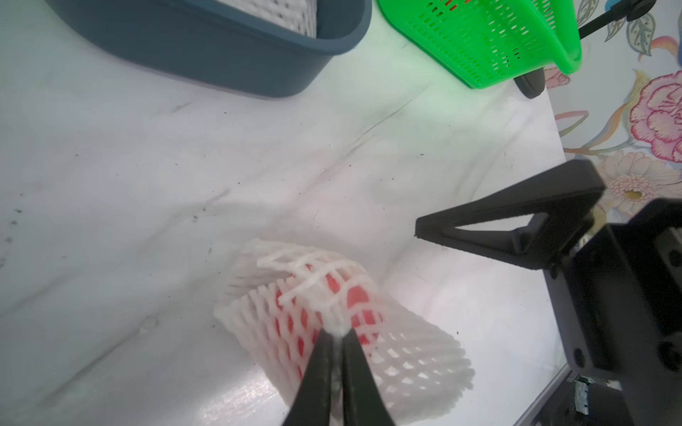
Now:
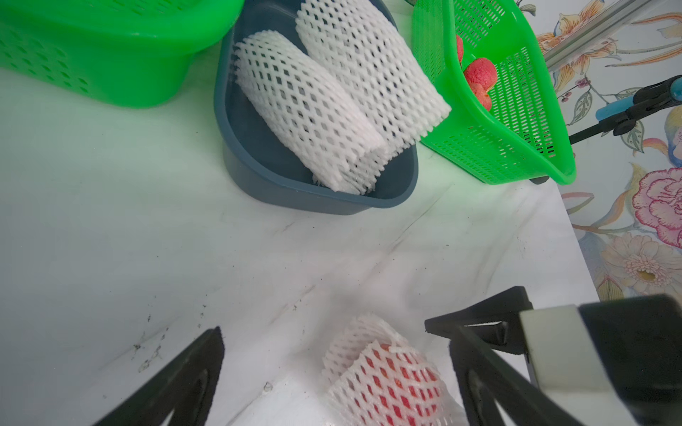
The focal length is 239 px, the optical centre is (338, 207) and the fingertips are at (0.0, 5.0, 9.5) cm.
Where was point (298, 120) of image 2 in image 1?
out of view
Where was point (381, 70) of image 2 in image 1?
out of view
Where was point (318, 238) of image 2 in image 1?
[234, 127]
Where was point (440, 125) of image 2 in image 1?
out of view
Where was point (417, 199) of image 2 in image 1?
[384, 96]
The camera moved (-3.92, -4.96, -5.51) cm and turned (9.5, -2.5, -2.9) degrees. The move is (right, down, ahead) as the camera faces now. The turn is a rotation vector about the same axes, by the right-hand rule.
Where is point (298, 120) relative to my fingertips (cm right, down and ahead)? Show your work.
Same point in image 1: out of view, so can't triangulate
Depth: about 15.9 cm
Right of the camera: about -2.7 cm
Down from the camera: about -5.4 cm
Offset = (right, down, depth) - fingertips = (-2.7, -5.4, 15.9) - (0.0, 5.0, 9.5) = (-2.7, -10.4, 6.4) cm
Is that point where the fingertips would close? no
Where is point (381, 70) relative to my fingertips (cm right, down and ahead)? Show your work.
Same point in image 1: out of view, so can't triangulate
Depth: about 17.8 cm
Right of the camera: about 3.2 cm
Down from the camera: about -9.5 cm
Offset = (right, down, depth) - fingertips = (3.2, -9.5, 17.8) - (0.0, 5.0, 9.5) = (3.2, -14.5, 8.3) cm
Is that point where the fingertips would close? no
